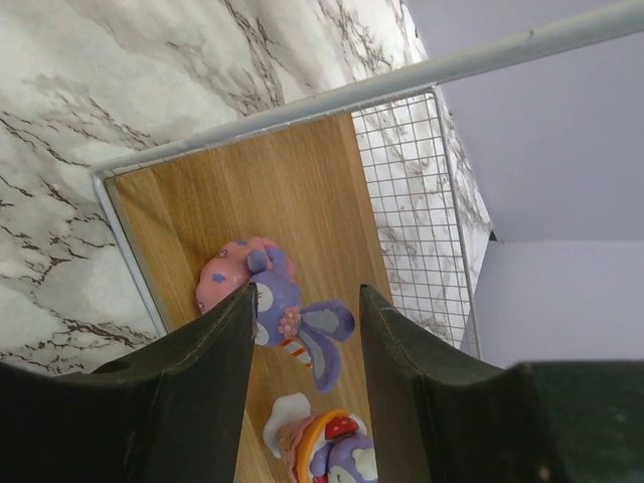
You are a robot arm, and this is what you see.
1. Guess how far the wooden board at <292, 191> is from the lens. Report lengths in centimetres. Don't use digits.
Twenty-six centimetres
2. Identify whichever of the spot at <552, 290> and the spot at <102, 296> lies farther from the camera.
The spot at <552, 290>
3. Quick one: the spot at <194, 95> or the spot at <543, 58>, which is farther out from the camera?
The spot at <543, 58>
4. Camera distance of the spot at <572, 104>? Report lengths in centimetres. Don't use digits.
Forty-two centimetres
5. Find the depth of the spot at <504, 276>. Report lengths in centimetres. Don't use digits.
Fifty-nine centimetres
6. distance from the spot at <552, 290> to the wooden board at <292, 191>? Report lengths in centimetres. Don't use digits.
Forty-five centimetres
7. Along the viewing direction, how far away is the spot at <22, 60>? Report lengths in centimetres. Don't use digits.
Sixteen centimetres
